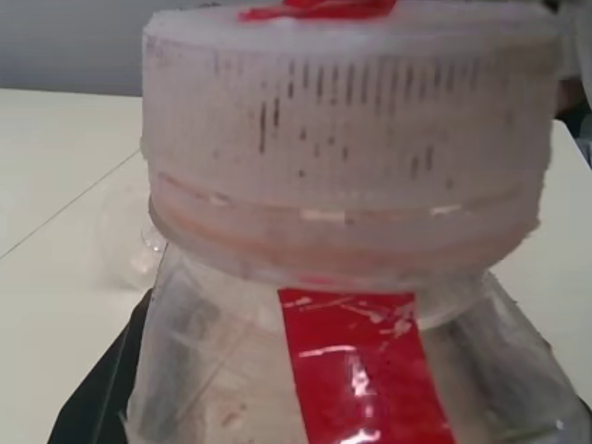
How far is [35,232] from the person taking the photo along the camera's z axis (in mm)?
360

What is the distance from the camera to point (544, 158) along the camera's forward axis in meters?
0.07

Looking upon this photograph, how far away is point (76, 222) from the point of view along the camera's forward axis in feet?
1.22

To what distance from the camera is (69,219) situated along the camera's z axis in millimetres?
376

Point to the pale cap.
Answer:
(346, 111)

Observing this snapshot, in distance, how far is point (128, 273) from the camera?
319mm

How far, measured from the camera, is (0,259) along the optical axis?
33.2 cm

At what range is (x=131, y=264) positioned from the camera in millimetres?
326
